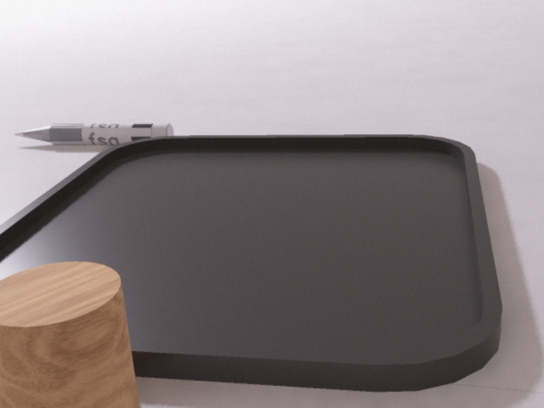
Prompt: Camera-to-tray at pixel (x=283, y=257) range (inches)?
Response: ~15.5 inches.

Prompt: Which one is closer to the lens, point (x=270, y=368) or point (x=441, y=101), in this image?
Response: Point (x=270, y=368).

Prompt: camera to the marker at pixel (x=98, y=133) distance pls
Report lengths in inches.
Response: ~24.6 inches.

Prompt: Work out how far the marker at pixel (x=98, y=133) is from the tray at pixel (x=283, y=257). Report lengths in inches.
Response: ~11.4 inches.

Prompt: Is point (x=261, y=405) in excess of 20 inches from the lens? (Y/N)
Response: N.

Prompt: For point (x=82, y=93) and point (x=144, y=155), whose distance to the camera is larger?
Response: Point (x=82, y=93).

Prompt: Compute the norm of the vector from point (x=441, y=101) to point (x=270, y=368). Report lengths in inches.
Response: ~18.8 inches.

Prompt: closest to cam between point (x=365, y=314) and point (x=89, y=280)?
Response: Point (x=89, y=280).

